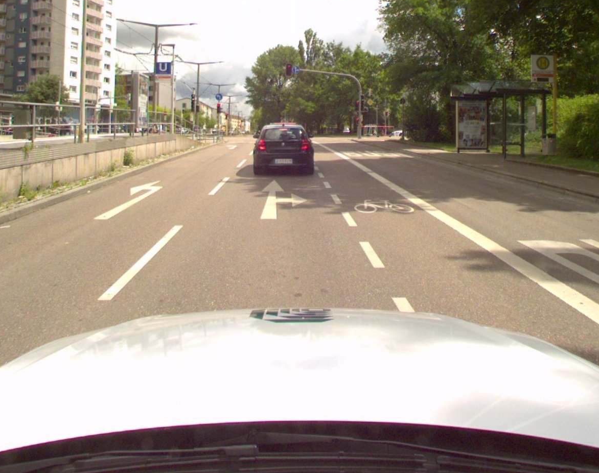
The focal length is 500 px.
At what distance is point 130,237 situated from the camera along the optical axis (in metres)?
6.61

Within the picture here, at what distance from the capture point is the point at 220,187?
11438 mm

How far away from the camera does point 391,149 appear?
25181mm

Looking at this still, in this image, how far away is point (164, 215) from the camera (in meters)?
8.08

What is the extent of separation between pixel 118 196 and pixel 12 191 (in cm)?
194

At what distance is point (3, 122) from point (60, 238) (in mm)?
3441

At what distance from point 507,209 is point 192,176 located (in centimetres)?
818

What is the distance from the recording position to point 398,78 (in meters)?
25.5

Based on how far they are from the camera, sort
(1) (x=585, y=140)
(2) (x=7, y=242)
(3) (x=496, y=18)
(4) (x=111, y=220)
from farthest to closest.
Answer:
(1) (x=585, y=140) → (3) (x=496, y=18) → (4) (x=111, y=220) → (2) (x=7, y=242)

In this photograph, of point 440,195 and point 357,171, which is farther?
point 357,171

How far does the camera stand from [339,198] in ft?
31.7

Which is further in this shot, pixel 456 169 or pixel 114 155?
pixel 456 169

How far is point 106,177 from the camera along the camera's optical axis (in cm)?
1233

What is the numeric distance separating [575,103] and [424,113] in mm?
8692

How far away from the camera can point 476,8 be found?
14857 millimetres

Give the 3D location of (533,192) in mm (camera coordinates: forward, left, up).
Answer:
(10391, -4786, 925)

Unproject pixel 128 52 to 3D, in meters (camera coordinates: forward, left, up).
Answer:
(36.83, 13.62, 14.17)

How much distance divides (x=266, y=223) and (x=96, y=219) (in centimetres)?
269

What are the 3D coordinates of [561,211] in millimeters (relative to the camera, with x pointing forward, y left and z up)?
(8328, -4253, 437)

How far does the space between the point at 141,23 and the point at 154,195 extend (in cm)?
3358

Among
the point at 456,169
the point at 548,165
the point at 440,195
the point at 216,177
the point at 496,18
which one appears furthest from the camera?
the point at 496,18

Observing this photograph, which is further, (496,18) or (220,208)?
(496,18)

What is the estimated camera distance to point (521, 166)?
1420 centimetres
